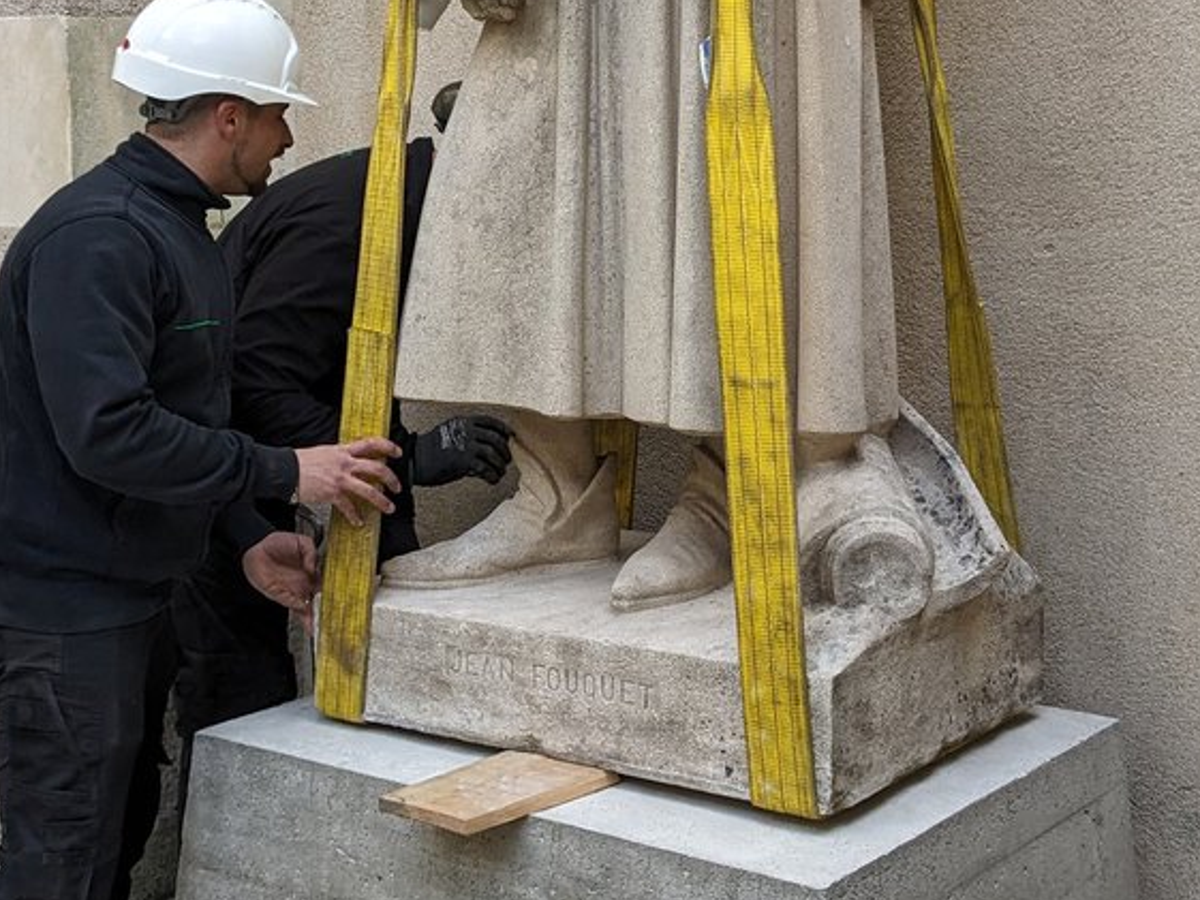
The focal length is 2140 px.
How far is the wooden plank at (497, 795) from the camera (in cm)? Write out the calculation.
Edge pixels: (382, 806), (612, 776)
Actual span ≈ 28.0 cm
Apparent span = √((612 − 382)² + (806 − 776)²) = 232 px
Distance from the camera = focal length × actual span / apparent span = 2140 × 28.0 / 232 = 258.3 cm
